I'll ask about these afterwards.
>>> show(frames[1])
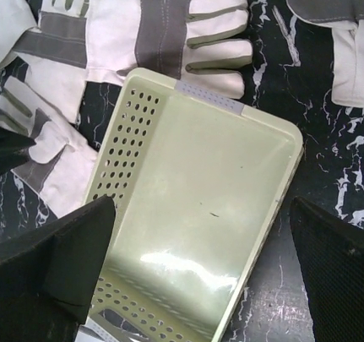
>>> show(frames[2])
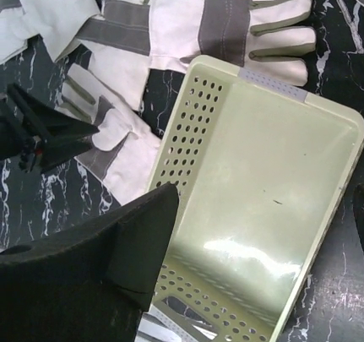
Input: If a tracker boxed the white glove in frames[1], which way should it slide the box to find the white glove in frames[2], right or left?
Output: right
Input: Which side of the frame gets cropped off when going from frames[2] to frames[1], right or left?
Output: left
